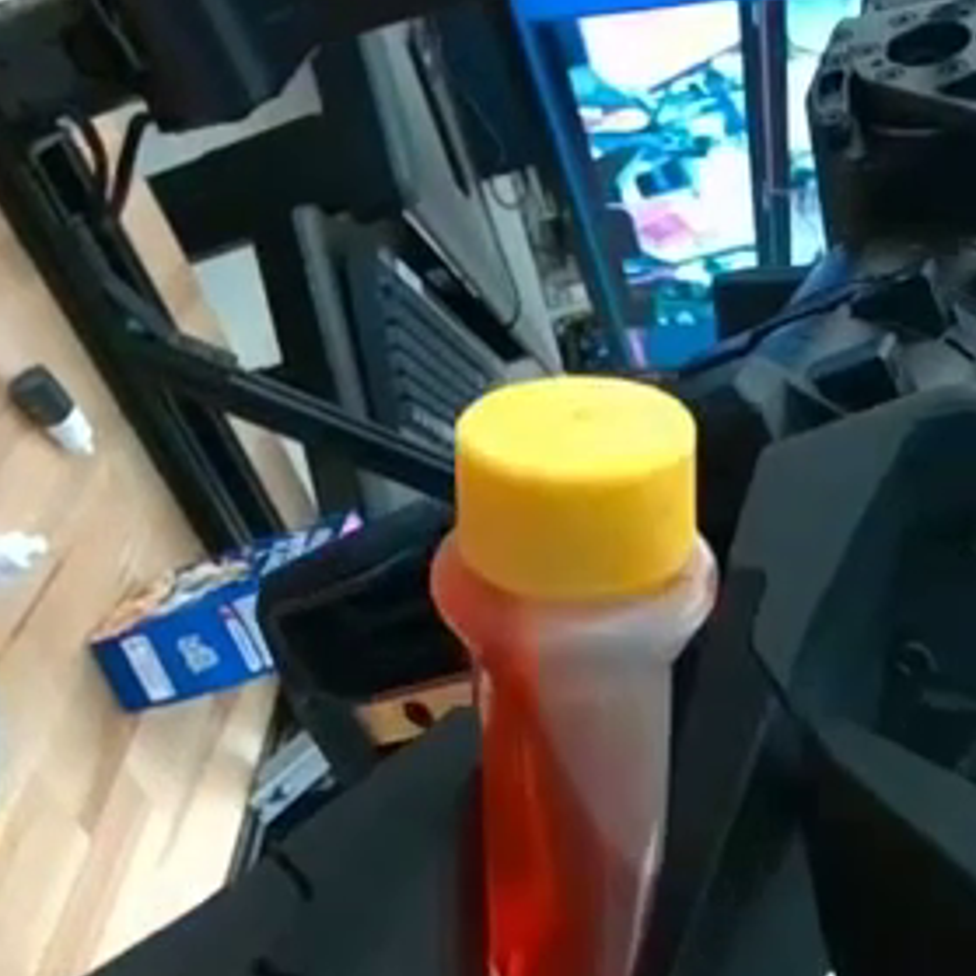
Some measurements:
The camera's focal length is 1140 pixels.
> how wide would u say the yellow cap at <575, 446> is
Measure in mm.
17mm
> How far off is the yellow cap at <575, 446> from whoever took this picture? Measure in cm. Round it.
8cm
